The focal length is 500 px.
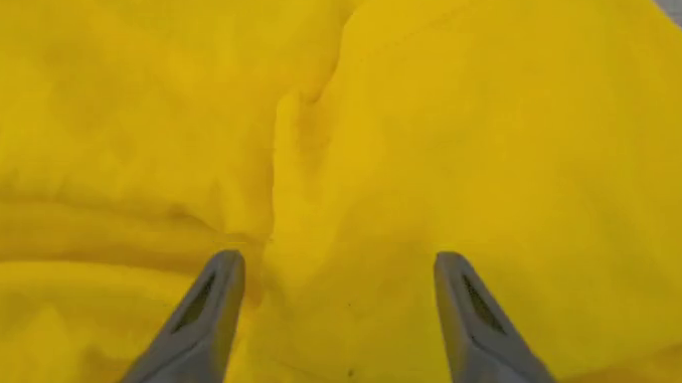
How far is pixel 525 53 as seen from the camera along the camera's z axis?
116 mm

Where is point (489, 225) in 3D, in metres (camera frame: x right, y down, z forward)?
(0.034, 0.008, 0.113)

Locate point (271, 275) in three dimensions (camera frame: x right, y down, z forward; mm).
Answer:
(-16, 20, 116)

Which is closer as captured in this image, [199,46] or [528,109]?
[528,109]

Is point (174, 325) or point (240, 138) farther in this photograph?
point (240, 138)

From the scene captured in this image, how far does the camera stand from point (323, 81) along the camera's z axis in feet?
0.434

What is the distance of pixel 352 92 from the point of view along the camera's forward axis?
124mm

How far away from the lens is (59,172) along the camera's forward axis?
124 millimetres

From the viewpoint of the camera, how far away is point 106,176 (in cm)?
12.4

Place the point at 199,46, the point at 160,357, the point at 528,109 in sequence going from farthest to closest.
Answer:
the point at 199,46 → the point at 528,109 → the point at 160,357

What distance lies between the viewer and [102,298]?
12.4 cm

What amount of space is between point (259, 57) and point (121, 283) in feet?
0.224

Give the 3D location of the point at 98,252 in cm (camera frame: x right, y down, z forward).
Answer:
(-6.4, 1.6, 13.1)

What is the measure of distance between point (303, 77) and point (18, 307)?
93 mm

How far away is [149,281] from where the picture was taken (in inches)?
4.90

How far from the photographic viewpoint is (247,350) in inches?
4.60

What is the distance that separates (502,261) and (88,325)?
0.103 metres

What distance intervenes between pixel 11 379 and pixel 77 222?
0.042 m

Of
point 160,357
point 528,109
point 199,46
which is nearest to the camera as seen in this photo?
point 160,357

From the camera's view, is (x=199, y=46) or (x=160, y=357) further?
(x=199, y=46)

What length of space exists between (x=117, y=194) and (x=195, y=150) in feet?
0.073

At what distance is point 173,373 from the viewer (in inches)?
2.99
